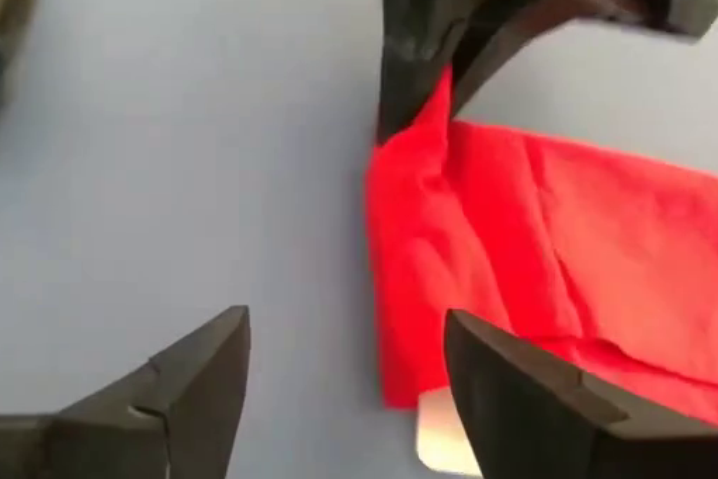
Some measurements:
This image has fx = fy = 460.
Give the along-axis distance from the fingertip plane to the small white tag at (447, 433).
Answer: 0.023 meters.
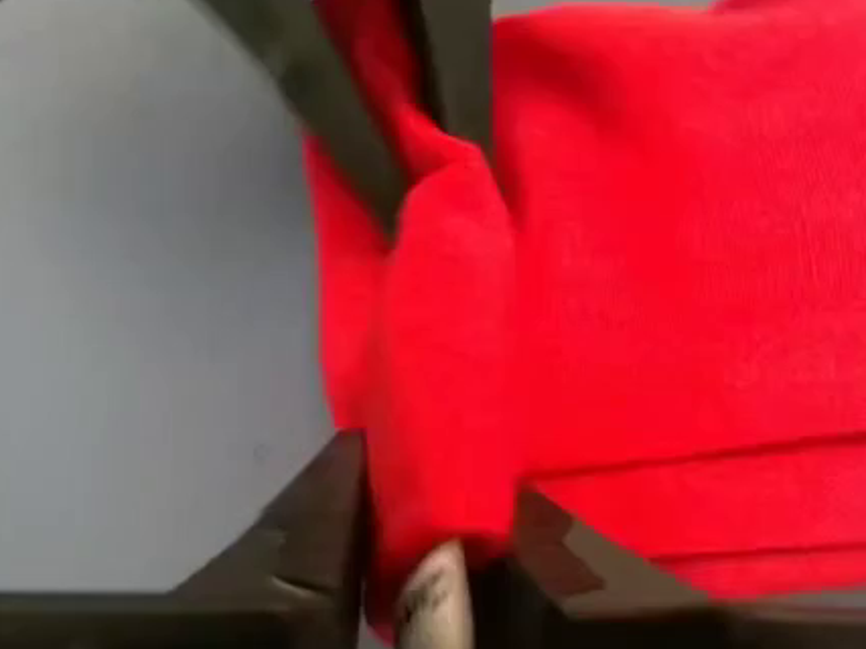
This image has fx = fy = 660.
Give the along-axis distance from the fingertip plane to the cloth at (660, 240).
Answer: 0.016 meters.
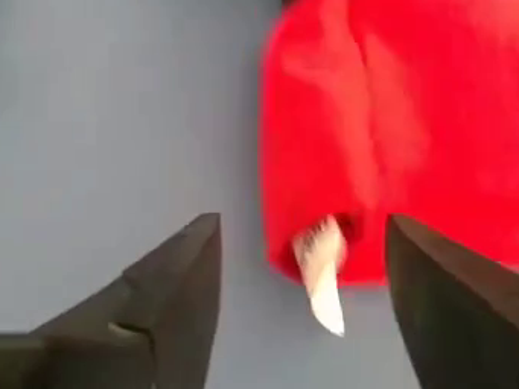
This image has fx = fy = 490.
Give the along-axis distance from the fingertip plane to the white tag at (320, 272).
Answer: 0.020 meters.
